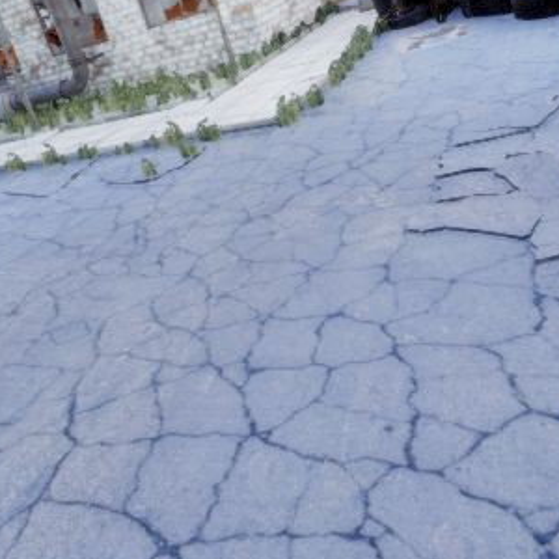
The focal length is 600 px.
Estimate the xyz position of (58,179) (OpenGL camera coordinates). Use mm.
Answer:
(-4347, 1970, -11154)

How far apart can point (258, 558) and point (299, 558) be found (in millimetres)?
210

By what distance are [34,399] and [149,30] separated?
54.8 ft

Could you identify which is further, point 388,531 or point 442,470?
point 442,470

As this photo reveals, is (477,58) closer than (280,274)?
No

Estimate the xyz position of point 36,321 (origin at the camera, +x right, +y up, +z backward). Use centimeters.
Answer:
(-253, -41, -610)

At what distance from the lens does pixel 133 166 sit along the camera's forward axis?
405 inches

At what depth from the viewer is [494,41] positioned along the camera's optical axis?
1130 centimetres

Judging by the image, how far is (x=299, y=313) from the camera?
4990 millimetres

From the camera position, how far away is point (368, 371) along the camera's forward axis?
420 centimetres

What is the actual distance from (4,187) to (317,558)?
11050 mm

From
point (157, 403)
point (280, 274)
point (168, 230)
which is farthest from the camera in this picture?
point (168, 230)

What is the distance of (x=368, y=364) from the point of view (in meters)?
4.26

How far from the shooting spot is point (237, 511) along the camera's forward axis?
11.4 feet

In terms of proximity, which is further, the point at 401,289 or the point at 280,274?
the point at 280,274

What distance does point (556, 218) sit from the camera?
519cm

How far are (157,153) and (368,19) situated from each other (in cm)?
1124

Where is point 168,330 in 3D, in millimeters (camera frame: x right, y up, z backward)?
(-990, -417, -5280)

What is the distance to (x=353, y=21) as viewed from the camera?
63.4 feet

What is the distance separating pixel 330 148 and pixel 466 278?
4098mm

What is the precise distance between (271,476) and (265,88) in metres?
11.3

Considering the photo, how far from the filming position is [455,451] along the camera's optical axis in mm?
3485

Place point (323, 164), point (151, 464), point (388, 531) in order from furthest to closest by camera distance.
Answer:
point (323, 164) > point (151, 464) > point (388, 531)
